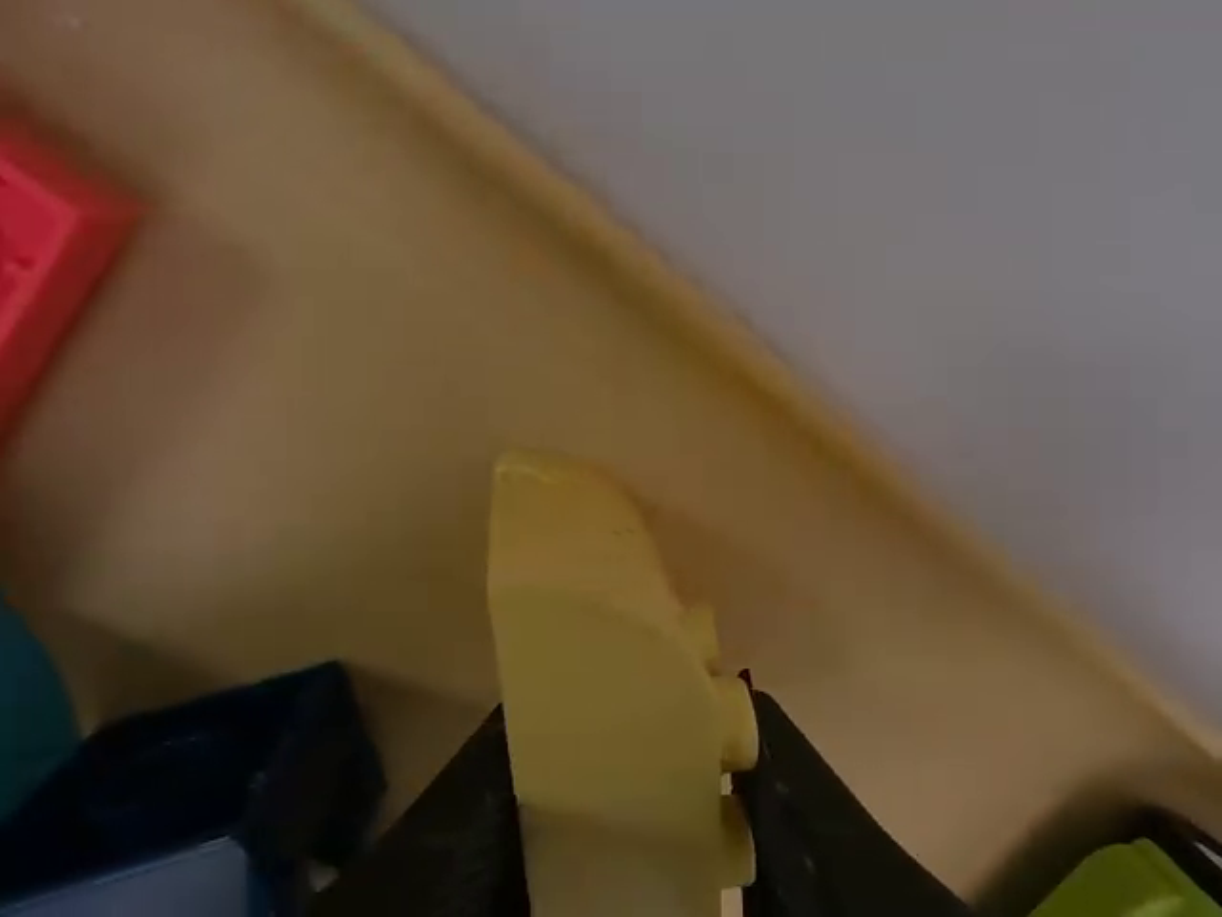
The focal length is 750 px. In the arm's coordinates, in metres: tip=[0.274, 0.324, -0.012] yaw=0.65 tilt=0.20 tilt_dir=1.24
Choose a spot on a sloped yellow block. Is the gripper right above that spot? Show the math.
Sloped yellow block: at (594, 707)
Going straight down, the gripper lands at: (631, 736)
Gap right in the picture ≈ -0.006 m
Gap up in the picture ≈ 0.018 m
Picture right, in the arm's axes = (cos(yaw), sin(yaw)) = (cos(0.65), sin(0.65)) = (0.796, 0.605)
Picture up, in the arm's axes = (-sin(yaw), cos(yaw)) = (-0.605, 0.796)
Move = gap right × picture right + gap up × picture up = -0.006 × (0.796, 0.605) + 0.018 × (-0.605, 0.796) = (-0.016, 0.011) m
Goal = tip + move = (0.274, 0.324) + (-0.016, 0.011) = (0.258, 0.335) m
Length of the move = √((-0.016)² + 0.011²) = 0.019 m
Lined up (within 0.02 m)? 0.019 < 0.02, so yes
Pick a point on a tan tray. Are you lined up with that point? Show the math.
Tan tray: at (638, 256)
Going straight down, the gripper lands at: (631, 736)
Gap right in the picture ≈ 0.001 m
Gap up in the picture ≈ 0.058 m
Picture right, in the arm's axes = (cos(yaw), sin(yaw)) = (cos(0.65), sin(0.65)) = (0.796, 0.605)
Picture up, in the arm's axes = (-sin(yaw), cos(yaw)) = (-0.605, 0.796)
Move = gap right × picture right + gap up × picture up = 0.001 × (0.796, 0.605) + 0.058 × (-0.605, 0.796) = (-0.034, 0.047) m
Goal = tip + move = (0.274, 0.324) + (-0.034, 0.047) = (0.240, 0.371) m
Length of the move = √((-0.034)² + 0.047²) = 0.058 m
Lined up (within 0.02 m)? 0.058 ≥ 0.02, so no
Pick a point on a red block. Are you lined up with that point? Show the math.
Red block: at (48, 249)
Going straight down, the gripper lands at: (631, 736)
Gap right in the picture ≈ -0.052 m
Gap up in the picture ≈ 0.060 m
Picture right, in the arm's axes = (cos(yaw), sin(yaw)) = (cos(0.65), sin(0.65)) = (0.796, 0.605)
Picture up, in the arm's axes = (-sin(yaw), cos(yaw)) = (-0.605, 0.796)
Move = gap right × picture right + gap up × picture up = -0.052 × (0.796, 0.605) + 0.060 × (-0.605, 0.796) = (-0.078, 0.016) m
Goal = tip + move = (0.274, 0.324) + (-0.078, 0.016) = (0.196, 0.340) m
Length of the move = √((-0.078)² + 0.016²) = 0.080 m
Lined up (within 0.02 m)? 0.080 ≥ 0.02, so no
